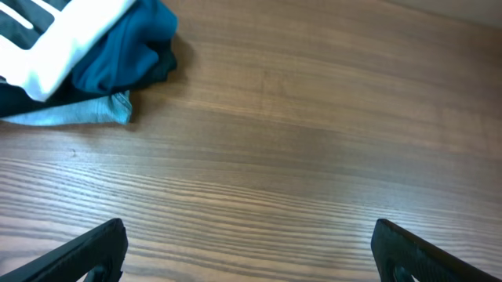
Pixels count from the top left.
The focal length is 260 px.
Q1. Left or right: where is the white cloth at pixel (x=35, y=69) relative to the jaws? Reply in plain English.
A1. In this image, the white cloth at pixel (x=35, y=69) sits on the gripper's left.

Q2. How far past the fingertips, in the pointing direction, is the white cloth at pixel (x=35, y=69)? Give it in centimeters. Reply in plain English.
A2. The white cloth at pixel (x=35, y=69) lies ahead of the gripper tips, along the gripper axis, by 20.5cm.

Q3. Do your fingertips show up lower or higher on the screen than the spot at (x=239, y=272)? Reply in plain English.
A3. The fingertips are higher in the picture.

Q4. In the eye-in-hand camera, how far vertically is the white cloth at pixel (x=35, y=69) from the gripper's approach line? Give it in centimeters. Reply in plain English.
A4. The up/down offset of the white cloth at pixel (x=35, y=69) from the tool axis, in the end effector's frame, is 2.3cm up.

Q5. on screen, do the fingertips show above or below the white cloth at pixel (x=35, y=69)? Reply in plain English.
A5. The fingertips appear below the white cloth at pixel (x=35, y=69) in the image.

